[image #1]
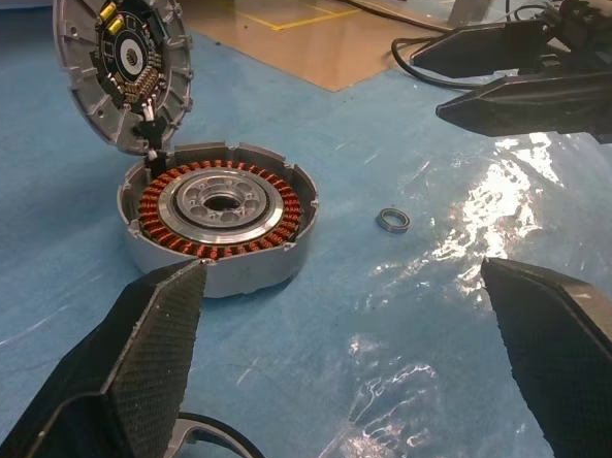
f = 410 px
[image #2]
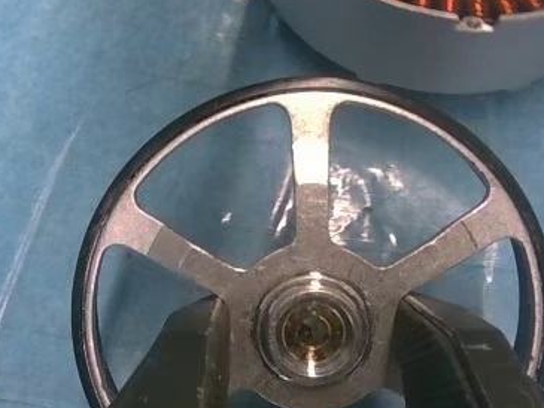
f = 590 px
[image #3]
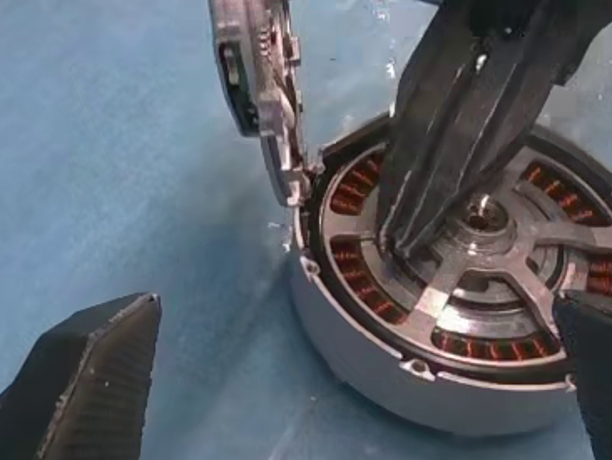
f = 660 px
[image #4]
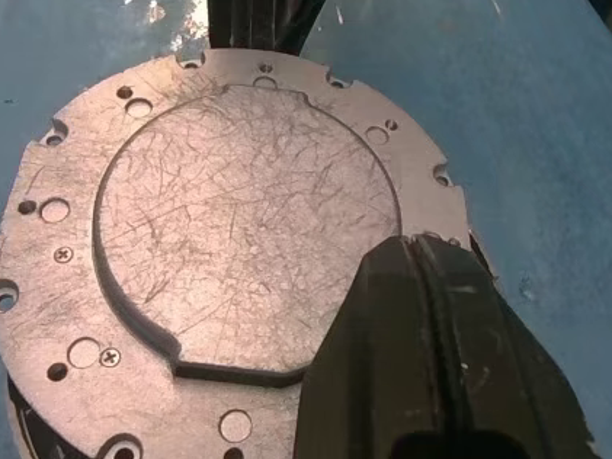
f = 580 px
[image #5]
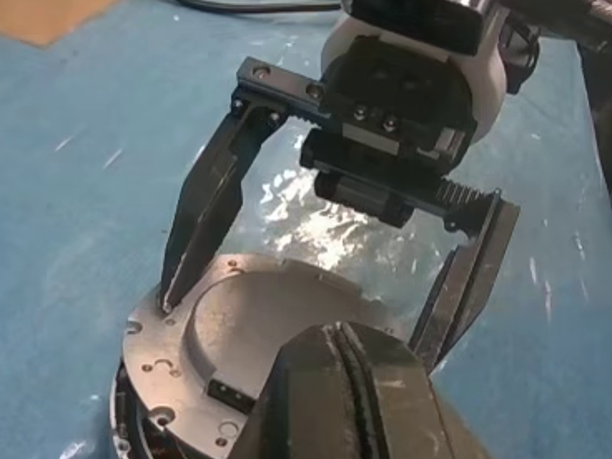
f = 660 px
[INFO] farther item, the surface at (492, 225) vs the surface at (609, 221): The surface at (609, 221).
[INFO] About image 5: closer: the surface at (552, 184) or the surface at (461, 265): The surface at (461, 265).
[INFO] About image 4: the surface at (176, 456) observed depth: 0.080 metres.
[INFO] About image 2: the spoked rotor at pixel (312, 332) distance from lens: 0.092 metres.
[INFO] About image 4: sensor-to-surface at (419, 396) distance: 0.062 metres.
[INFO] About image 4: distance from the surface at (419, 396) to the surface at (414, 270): 0.026 metres.
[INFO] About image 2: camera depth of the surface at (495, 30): 0.125 metres.
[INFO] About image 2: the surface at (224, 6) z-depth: 0.163 metres.
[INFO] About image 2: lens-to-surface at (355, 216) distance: 0.132 metres.
